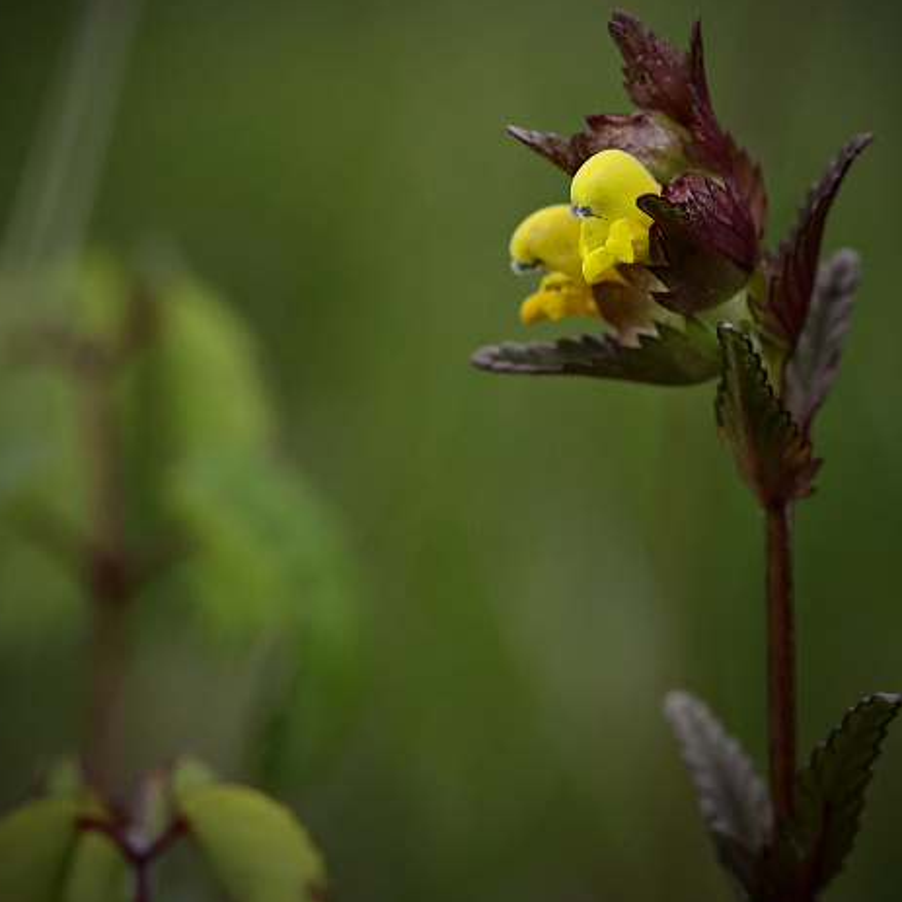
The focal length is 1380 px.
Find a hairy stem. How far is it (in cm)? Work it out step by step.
Position in the image: (782, 653)
Edges: (778, 509), (782, 821)
Size in the image = √((782 - 778)² + (821 - 509)²) = 312 px
Actual size ≈ 2.6 cm
Distance from the camera = focal length × actual size / size in the image = 1380 × 2.6 / 312 = 11.5 cm
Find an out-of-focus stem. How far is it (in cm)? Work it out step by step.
Position in the image: (106, 579)
Edges: (98, 357), (110, 793)
Size in the image = √((110 - 98)² + (793 - 357)²) = 436 px
Actual size ≈ 5.7 cm
Distance from the camera = focal length × actual size / size in the image = 1380 × 5.7 / 436 = 18.0 cm
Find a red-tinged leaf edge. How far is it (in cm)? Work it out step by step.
Position in the image: (614, 357)
Edges: (474, 359), (719, 355)
Size in the image = √((719 - 474)² + (359 - 355)²) = 245 px
Actual size ≈ 2.1 cm
Distance from the camera = focal length × actual size / size in the image = 1380 × 2.1 / 245 = 11.8 cm
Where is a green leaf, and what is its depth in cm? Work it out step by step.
Position in the image: (277, 599)
Edges: (226, 454), (328, 751)
Size in the image = √((328 - 226)² + (751 - 454)²) = 314 px
Actual size ≈ 3.6 cm
Distance from the camera = focal length × actual size / size in the image = 1380 × 3.6 / 314 = 15.8 cm
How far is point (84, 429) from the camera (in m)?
0.187
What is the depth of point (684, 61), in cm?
11.4
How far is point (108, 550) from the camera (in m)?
0.181
